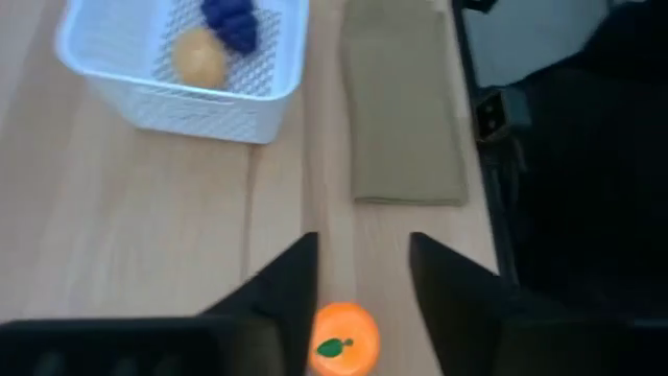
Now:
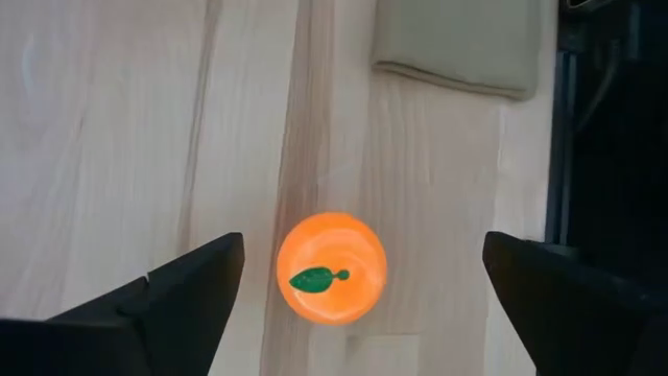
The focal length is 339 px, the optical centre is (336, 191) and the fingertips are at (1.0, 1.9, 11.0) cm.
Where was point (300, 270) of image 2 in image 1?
[322, 342]
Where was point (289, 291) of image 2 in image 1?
[315, 358]
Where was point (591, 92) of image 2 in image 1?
[508, 194]
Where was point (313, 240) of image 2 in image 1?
[328, 321]
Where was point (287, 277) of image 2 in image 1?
[313, 348]
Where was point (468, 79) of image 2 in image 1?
[419, 199]
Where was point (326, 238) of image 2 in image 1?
[335, 318]
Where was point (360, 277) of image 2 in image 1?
[361, 343]
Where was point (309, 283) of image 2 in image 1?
[328, 350]
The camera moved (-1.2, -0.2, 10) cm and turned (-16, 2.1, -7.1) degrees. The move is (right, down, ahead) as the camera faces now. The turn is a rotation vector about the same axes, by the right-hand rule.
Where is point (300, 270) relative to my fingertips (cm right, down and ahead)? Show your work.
Match in image 1: (322, 342)
Lens distortion: small
Corrected for the turn = (322, 342) rotated by (16, -2.1, 7.1) degrees = (299, 236)
Parallax in y = 236 - 270 = -34 px
Pixels from centre = 236 - 191 = 45 px
Depth = (focal length * move down - pixels from centre * move ahead) / parallax = (339 * (-0.2) - 45 * 10) / (-34) = (-67.8 - 450) / (-34) = -517.8 / (-34) = 15.2 cm
Right of the camera = (x - centre x) * depth / focal length = (300 - 336) * 15.2 / 339 = -1.6 cm
Down from the camera = (y - centre y) * depth / focal length = (270 - 191) * 15.2 / 339 = 3.5 cm
From the fingertips = (right, down, depth) - fingertips = (-1.6, 3.5, 15.2) - (1.0, 1.9, 11.0) = (-2.6, 1.6, 4.2) cm
If I closed now, would that point be between the fingertips? no
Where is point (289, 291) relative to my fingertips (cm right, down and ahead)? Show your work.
Match in image 1: (315, 358)
Lens distortion: small
Corrected for the turn = (315, 358) rotated by (16, -2.1, 7.1) degrees = (292, 249)
Parallax in y = 249 - 291 = -42 px
Pixels from centre = 249 - 191 = 58 px
Depth = (focal length * move down - pixels from centre * move ahead) / parallax = (339 * (-0.2) - 58 * 10) / (-42) = (-67.8 - 580) / (-42) = -647.8 / (-42) = 15.4 cm
Right of the camera = (x - centre x) * depth / focal length = (289 - 336) * 15.4 / 339 = -2.1 cm
Down from the camera = (y - centre y) * depth / focal length = (291 - 191) * 15.4 / 339 = 4.5 cm
From the fingertips = (right, down, depth) - fingertips = (-2.1, 4.5, 15.4) - (1.0, 1.9, 11.0) = (-3.1, 2.6, 4.4) cm
If I closed now, would that point be between the fingertips? no
